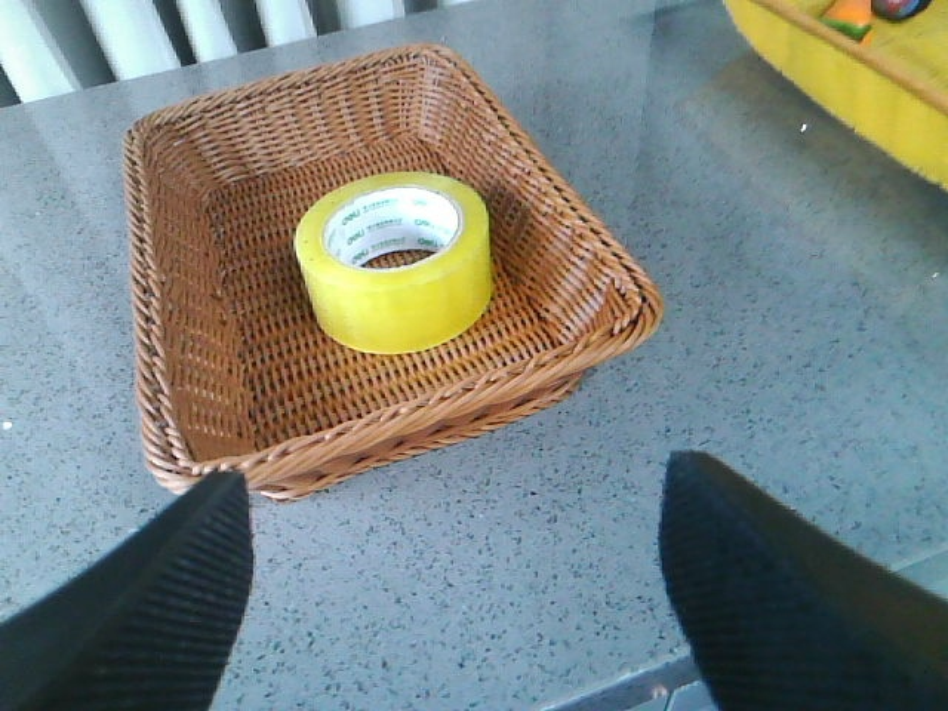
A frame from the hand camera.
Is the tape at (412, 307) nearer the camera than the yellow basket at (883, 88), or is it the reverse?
the tape

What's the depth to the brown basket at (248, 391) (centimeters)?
39.2 cm

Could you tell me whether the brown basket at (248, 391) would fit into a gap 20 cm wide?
no

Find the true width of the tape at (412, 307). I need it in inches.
4.0 in

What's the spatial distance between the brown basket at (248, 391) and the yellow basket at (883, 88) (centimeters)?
43.9 cm

